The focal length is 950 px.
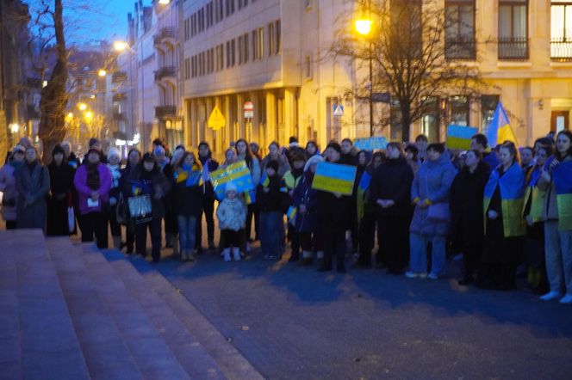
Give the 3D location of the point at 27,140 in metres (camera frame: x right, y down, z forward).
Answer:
(-5.77, -1.10, 21.25)

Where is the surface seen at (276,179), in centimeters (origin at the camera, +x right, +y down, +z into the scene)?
(-17, -19, 1667)

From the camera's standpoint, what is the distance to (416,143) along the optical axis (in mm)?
16453

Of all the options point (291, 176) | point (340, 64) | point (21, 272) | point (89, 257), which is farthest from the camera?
point (340, 64)

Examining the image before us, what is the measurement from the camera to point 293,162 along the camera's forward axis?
1650 cm

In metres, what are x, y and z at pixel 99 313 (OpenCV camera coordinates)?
(-1.75, 1.16, 8.94)

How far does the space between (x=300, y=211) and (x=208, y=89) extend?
1939 inches

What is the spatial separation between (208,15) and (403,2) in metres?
41.4

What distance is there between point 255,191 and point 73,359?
10.2 m

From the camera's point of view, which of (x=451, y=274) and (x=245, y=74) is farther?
(x=245, y=74)

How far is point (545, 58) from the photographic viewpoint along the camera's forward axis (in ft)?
124

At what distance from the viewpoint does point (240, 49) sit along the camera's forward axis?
183 feet

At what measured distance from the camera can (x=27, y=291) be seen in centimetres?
931

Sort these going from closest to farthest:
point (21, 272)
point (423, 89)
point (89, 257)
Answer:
point (21, 272) < point (89, 257) < point (423, 89)

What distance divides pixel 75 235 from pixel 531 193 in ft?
32.7

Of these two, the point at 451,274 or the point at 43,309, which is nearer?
the point at 43,309

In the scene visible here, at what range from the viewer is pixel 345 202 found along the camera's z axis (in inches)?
577

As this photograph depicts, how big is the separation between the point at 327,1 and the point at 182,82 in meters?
37.9

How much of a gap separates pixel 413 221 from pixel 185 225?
4.21m

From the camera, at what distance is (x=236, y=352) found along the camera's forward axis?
9320 millimetres

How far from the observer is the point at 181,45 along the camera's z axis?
251 feet

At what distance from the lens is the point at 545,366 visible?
8.60 metres
